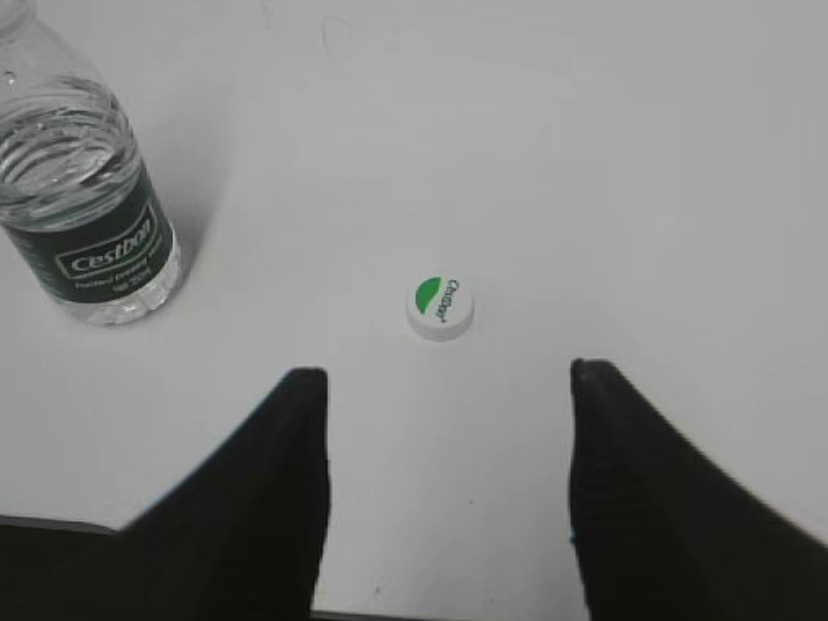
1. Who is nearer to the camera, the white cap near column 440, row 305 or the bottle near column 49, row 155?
The bottle, I think.
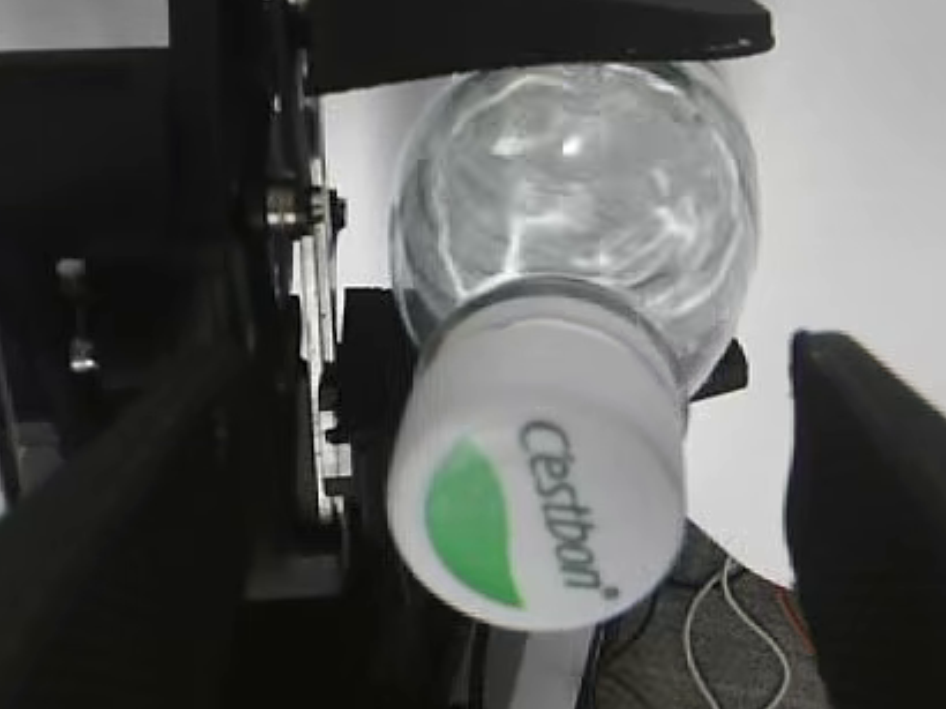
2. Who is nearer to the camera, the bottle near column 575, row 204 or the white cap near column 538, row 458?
The white cap, I think.
